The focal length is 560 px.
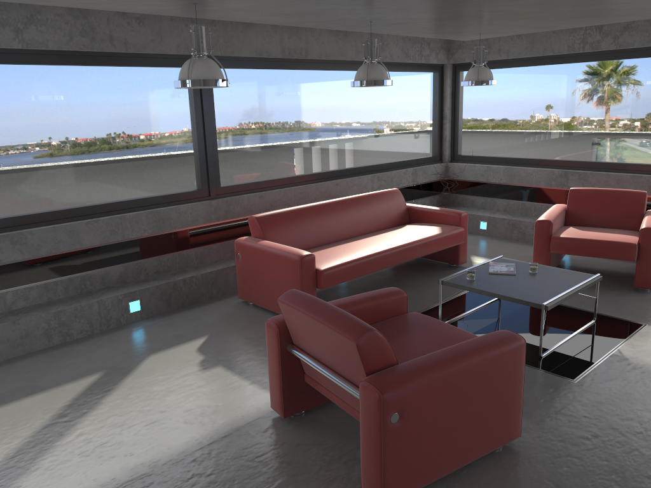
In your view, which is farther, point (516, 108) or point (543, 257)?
point (516, 108)

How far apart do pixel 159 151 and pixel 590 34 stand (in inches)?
212

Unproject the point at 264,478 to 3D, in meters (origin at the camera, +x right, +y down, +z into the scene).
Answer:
(-0.33, 1.26, 3.02)

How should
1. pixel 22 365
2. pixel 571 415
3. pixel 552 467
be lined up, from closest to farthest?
pixel 552 467
pixel 571 415
pixel 22 365

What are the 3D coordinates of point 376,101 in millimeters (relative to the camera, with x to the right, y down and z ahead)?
(697, -1967, 7772)

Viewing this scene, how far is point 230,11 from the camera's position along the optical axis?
429cm

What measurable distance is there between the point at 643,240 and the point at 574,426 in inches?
114

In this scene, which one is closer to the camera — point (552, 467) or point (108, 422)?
point (552, 467)

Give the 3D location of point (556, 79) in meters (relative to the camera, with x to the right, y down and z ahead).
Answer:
(3.10, -2.20, 7.56)

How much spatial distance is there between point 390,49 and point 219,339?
4740 millimetres

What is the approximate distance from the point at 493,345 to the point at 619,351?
78.0 inches

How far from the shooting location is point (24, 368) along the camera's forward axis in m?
4.43

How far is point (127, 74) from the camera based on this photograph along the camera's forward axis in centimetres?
538

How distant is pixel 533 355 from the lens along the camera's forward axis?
435cm

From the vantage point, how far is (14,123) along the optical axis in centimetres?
478

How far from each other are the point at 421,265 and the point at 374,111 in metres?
2.36

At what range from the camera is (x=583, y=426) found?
11.2ft

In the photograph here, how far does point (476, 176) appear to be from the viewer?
27.9 ft

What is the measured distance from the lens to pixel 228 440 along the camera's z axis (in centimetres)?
337

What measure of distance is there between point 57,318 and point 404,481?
3.43 m

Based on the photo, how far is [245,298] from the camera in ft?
18.5

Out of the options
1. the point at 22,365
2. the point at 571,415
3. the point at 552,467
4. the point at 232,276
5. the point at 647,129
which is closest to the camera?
the point at 552,467

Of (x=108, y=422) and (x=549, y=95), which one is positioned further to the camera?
(x=549, y=95)
